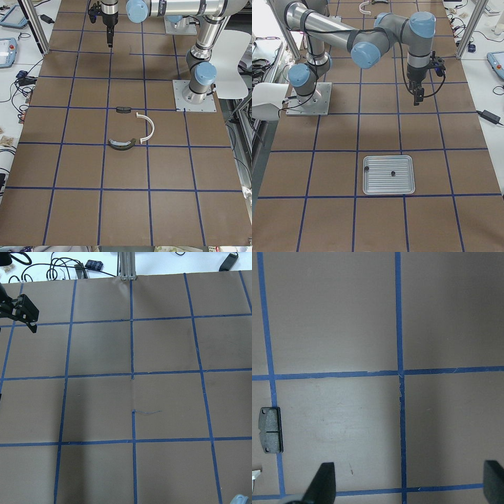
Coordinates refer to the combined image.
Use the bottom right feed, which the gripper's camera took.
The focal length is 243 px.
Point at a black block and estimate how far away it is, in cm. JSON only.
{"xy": [271, 429], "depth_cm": 45.6}
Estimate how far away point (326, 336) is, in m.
0.447
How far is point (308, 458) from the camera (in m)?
0.475
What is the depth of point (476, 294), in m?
0.448
